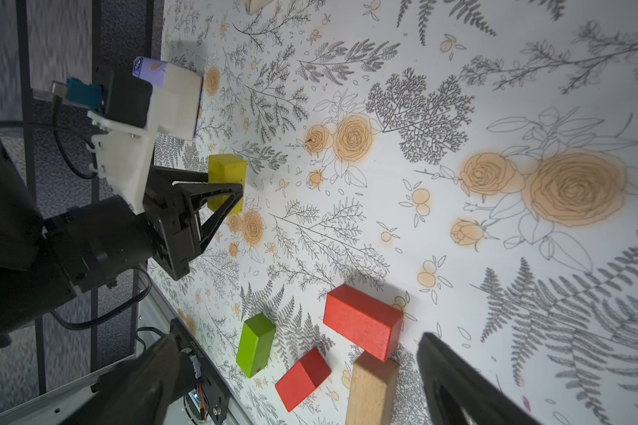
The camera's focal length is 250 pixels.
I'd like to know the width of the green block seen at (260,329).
39 mm.

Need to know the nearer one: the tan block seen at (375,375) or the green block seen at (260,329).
The tan block.

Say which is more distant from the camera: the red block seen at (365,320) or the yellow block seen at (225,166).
The yellow block.

